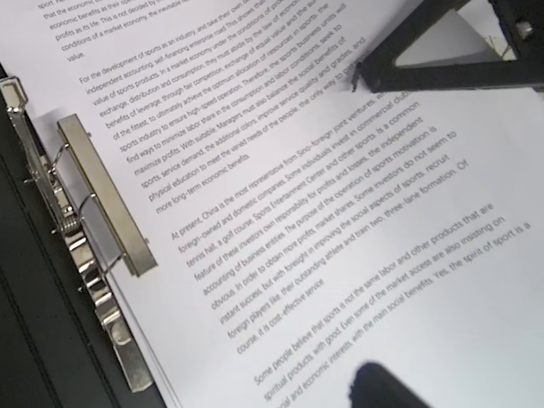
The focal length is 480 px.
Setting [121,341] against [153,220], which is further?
[153,220]

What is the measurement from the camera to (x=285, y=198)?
9.96 inches

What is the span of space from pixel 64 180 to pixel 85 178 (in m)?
0.021

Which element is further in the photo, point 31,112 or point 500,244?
point 500,244

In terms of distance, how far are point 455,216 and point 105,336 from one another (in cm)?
19.3

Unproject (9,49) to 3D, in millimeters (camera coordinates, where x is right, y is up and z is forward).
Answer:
(-124, 68, 201)

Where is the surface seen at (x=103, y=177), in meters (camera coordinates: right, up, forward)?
(-0.067, 0.009, 0.185)

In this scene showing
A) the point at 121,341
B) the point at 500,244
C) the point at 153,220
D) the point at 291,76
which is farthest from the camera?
the point at 500,244

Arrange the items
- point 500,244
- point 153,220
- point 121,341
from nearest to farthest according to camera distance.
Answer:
1. point 121,341
2. point 153,220
3. point 500,244

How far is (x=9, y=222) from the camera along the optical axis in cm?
18.2

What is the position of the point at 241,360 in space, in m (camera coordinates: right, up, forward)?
(-0.015, -0.061, 0.219)

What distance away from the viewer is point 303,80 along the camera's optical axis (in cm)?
28.0

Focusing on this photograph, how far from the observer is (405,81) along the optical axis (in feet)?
0.832

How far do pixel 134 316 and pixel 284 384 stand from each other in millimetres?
69

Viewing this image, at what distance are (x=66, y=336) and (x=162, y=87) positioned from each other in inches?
4.74

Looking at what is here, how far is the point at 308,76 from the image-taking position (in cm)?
28.2

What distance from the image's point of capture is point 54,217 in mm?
185

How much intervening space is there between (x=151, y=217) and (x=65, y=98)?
2.64 inches

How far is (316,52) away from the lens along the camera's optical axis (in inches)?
11.24

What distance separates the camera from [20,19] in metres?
0.208

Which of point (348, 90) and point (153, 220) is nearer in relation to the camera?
point (153, 220)

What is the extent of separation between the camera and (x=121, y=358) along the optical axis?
0.192 metres

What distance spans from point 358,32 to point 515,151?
0.103 metres
